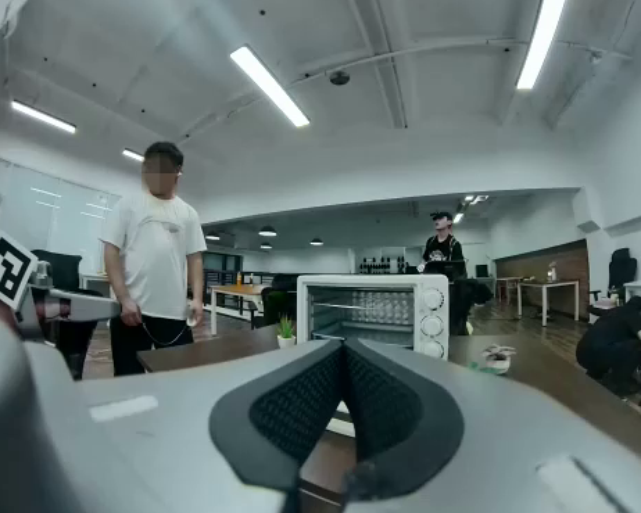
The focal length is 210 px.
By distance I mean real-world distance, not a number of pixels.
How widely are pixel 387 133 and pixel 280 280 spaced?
2728 mm

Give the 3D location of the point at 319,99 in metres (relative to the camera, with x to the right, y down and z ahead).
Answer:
(-0.061, -2.197, 2.466)

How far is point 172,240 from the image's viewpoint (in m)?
0.866

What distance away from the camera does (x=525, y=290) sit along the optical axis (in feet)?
11.079

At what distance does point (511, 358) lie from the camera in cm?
43.6

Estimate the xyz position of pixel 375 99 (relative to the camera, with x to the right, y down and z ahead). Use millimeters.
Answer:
(719, -2189, 2363)

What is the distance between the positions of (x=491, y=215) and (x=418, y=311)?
584.4cm

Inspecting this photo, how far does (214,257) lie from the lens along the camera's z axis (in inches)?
230.06

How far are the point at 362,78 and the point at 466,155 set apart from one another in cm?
180.8

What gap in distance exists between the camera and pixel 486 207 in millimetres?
3994

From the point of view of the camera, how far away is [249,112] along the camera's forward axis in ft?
9.267

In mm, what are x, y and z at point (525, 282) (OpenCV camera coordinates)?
(4159, 642, 3128)

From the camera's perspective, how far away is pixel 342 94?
2.361 metres

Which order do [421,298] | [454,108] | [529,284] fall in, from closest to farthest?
[421,298], [454,108], [529,284]

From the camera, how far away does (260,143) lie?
3.648 m

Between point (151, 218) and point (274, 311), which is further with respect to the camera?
point (274, 311)

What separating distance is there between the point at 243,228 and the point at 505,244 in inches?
266.84

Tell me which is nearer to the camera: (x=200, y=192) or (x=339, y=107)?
(x=339, y=107)

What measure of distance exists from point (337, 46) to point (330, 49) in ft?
0.291

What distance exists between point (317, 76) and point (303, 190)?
6.359 feet

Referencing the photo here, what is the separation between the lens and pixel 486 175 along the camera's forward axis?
2.219 metres

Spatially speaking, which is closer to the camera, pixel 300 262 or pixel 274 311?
pixel 274 311

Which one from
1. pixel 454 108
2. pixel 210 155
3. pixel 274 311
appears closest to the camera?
pixel 274 311
